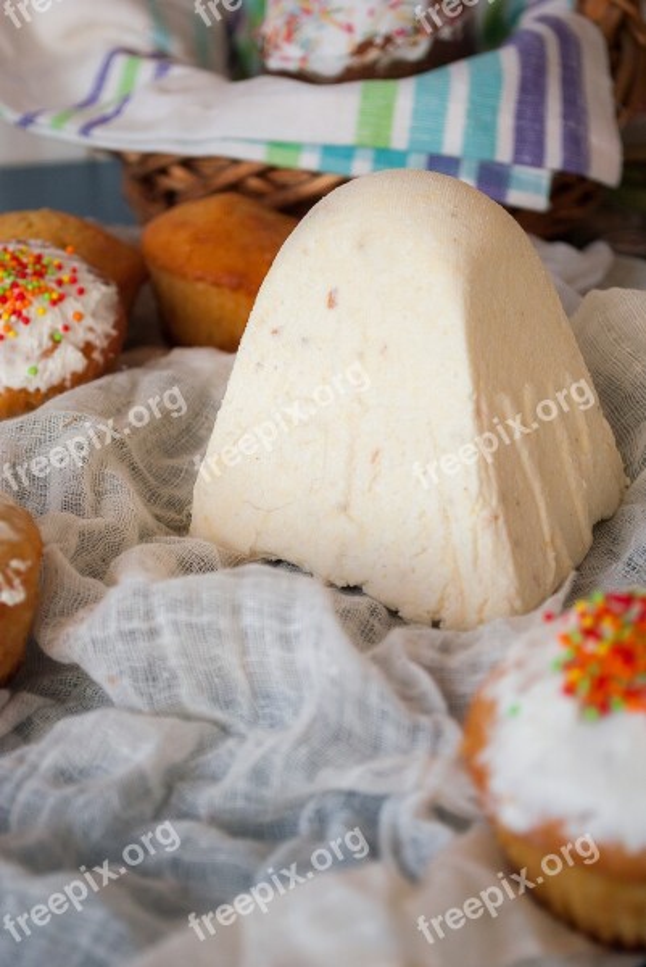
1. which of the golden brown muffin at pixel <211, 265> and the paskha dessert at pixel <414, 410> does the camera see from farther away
the golden brown muffin
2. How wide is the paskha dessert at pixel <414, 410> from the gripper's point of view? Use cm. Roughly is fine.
12 cm
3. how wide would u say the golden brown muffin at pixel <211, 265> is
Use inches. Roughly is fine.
2 in
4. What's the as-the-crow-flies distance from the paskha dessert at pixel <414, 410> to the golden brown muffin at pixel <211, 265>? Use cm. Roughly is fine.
16 cm
